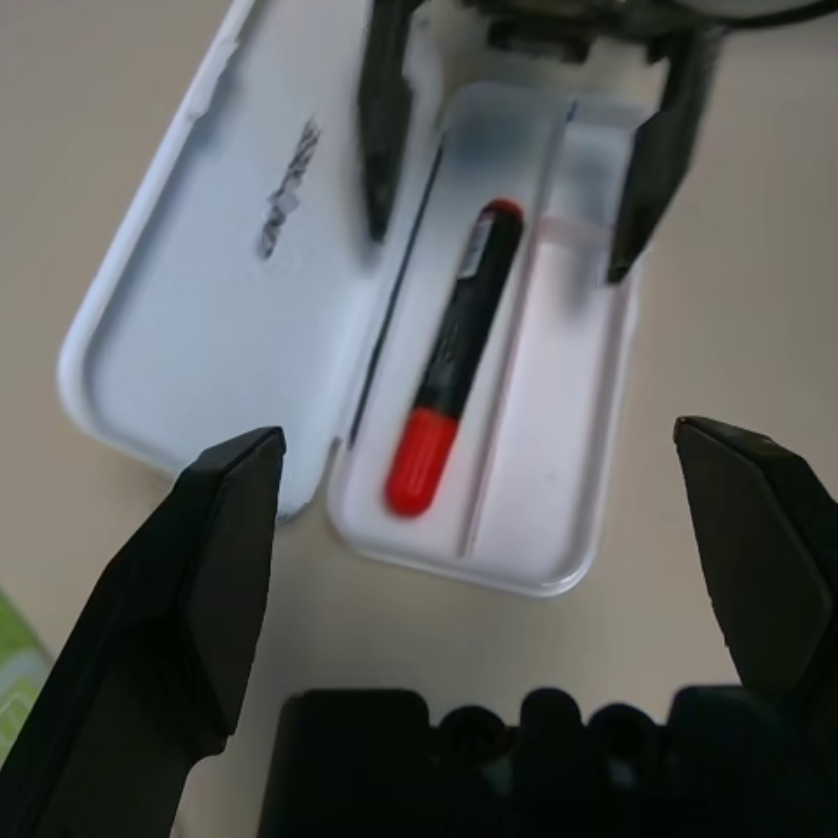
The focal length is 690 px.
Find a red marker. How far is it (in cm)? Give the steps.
Position in the image: (467, 323)
Opposite edges: (433, 350), (478, 366)
Size in the image = √((478 - 433)² + (366 - 350)²) = 48 px
Real size ≈ 1.6 cm
Distance from the camera = focal length · real size / size in the image = 690 · 1.6 / 48 = 23.0 cm
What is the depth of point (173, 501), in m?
0.093
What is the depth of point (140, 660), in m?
0.075
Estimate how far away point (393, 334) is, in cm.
25.3
